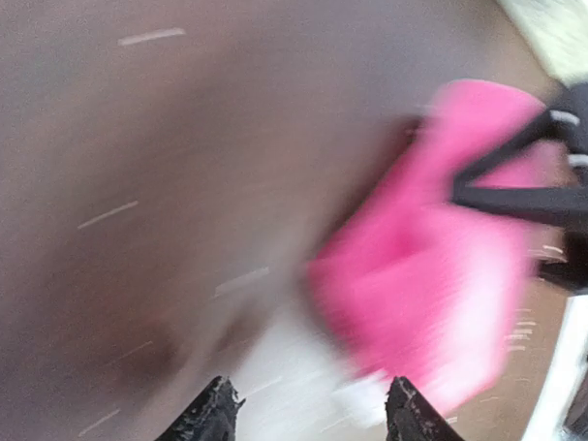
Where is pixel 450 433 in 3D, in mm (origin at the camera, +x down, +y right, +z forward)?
(49, 36, 58)

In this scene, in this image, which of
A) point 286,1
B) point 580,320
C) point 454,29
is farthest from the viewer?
point 580,320

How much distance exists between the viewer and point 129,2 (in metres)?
0.116

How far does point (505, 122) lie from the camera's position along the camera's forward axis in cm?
13.3

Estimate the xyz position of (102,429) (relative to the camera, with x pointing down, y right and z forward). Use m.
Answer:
(0.085, -0.080, 0.099)

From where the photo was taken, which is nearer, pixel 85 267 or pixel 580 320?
pixel 85 267

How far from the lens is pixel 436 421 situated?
0.208ft

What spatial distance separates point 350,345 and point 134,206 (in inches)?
4.39

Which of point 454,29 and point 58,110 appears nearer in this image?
point 58,110

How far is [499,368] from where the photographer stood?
0.187m

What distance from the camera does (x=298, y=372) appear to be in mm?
133

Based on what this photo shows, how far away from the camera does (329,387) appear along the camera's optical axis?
13.8 centimetres

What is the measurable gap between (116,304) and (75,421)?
0.183ft

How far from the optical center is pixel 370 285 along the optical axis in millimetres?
128

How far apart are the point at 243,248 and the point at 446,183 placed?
0.093 meters

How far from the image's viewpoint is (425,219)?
13.1 cm

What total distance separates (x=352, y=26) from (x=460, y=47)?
101mm

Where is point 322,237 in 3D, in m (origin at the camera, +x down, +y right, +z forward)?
(0.008, 0.012, 0.142)

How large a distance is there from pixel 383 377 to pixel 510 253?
79 millimetres

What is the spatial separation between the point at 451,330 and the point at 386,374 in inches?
1.27

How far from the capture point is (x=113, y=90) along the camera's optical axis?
113 millimetres

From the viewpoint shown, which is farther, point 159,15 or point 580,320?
point 580,320

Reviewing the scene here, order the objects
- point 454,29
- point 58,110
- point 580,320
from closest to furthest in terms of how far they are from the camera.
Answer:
point 58,110 → point 454,29 → point 580,320
